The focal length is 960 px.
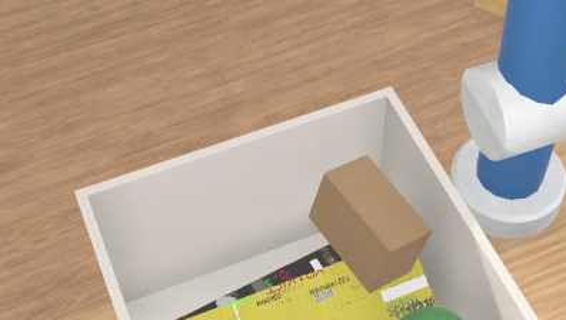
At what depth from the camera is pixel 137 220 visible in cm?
76.1

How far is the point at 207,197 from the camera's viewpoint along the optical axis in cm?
77.4

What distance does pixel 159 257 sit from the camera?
0.813 meters

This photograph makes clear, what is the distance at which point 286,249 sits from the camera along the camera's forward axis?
0.875m

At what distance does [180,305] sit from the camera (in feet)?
2.771

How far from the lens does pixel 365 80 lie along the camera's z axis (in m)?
1.799

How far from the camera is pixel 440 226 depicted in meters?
0.741

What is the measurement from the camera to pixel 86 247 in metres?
1.596

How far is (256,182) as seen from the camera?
0.784 m
